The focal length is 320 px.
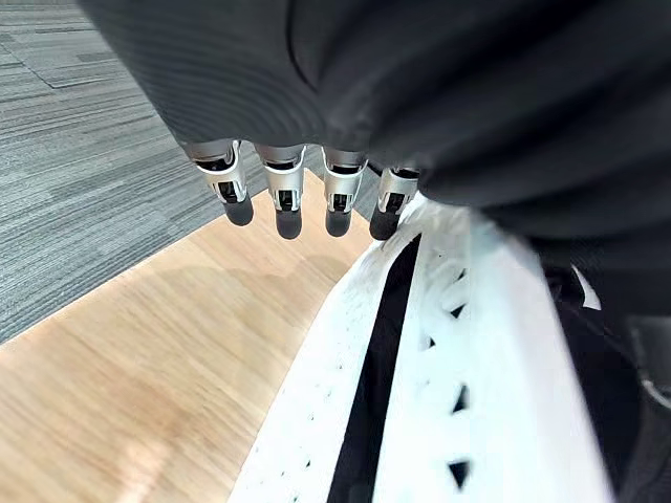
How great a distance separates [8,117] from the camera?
2.576 feet

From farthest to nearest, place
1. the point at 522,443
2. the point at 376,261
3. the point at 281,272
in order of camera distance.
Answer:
1. the point at 281,272
2. the point at 376,261
3. the point at 522,443

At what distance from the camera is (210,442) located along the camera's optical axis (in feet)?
0.623

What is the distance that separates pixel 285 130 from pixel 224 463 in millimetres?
194

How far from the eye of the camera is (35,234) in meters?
0.689

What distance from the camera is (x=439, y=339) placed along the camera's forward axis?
0.061 metres

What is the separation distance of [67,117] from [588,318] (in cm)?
118.7

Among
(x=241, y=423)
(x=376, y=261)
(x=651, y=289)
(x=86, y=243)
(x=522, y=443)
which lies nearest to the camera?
(x=522, y=443)

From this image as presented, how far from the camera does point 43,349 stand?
176mm

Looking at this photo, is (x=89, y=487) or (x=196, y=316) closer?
(x=89, y=487)

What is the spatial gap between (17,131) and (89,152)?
0.520ft

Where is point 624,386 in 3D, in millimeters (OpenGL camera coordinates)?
(55, -24, -62)

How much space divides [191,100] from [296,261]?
0.720ft

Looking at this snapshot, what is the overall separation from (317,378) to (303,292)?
0.509ft

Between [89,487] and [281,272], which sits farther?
[281,272]

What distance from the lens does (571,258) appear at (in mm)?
60

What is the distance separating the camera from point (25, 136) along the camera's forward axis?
0.780m

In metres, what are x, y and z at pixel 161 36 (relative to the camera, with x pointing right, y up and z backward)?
(-0.032, 0.039, -0.055)

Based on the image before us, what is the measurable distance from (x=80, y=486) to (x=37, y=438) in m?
0.033

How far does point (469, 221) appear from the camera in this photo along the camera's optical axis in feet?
0.247

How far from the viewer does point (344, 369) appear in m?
0.096

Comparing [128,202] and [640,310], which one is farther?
[128,202]

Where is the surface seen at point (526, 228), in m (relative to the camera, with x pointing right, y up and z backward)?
(0.036, 0.006, -0.062)
